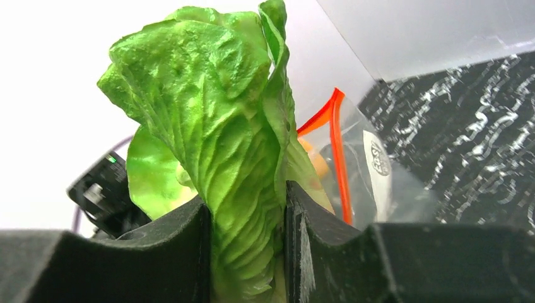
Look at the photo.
**Question:** How far would the fingers have to move in a straight line to touch the lettuce at (188, 81)? Tell me briefly.
**Answer:** The distance from the fingertips to the lettuce at (188, 81) is 2.9 inches.

